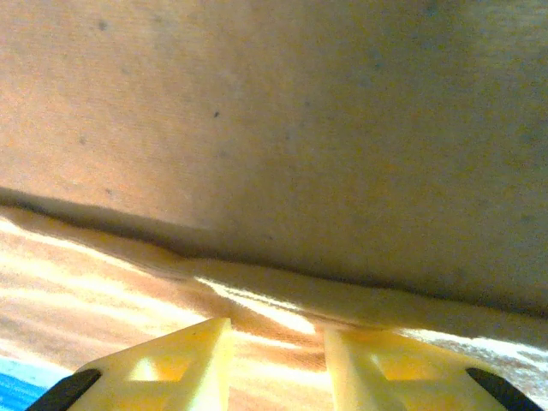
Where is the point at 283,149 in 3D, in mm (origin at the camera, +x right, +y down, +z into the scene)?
(2, -11, 64)

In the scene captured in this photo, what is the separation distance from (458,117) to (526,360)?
59mm

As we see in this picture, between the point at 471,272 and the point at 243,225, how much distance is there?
5.0cm

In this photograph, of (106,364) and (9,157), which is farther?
(9,157)

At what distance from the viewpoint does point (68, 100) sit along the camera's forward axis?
0.229 ft

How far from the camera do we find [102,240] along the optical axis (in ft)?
0.307

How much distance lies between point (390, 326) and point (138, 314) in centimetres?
8.2

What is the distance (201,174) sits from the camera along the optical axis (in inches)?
2.86

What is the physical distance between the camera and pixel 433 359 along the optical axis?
0.066 metres

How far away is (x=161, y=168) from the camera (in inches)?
2.93

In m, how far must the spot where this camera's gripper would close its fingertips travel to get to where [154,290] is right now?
0.040

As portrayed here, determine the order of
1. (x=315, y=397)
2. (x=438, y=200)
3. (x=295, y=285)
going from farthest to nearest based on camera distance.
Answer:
(x=315, y=397), (x=295, y=285), (x=438, y=200)

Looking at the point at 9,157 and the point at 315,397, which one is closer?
the point at 9,157

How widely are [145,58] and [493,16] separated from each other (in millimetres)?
54

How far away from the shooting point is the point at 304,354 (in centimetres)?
10.2

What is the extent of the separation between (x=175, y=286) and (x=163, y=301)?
1.1 centimetres

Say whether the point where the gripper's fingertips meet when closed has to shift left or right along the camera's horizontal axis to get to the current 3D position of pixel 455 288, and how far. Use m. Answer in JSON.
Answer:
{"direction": "right", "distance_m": 0.038}

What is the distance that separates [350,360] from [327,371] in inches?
1.64

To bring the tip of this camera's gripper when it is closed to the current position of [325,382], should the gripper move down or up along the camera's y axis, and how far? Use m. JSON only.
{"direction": "down", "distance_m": 0.023}

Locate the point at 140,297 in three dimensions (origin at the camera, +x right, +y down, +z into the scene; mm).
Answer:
(-42, 28, 105)

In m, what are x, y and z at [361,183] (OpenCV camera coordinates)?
(0.016, -0.005, 0.063)

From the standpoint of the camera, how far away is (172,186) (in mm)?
77

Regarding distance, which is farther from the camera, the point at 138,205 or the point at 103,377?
the point at 138,205

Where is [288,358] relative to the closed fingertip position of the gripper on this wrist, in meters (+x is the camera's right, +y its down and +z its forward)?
(0.003, 0.013, 0.013)

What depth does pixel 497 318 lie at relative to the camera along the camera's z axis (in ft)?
0.233

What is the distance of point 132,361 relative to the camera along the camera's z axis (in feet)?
0.220

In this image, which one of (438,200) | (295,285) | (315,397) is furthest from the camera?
(315,397)
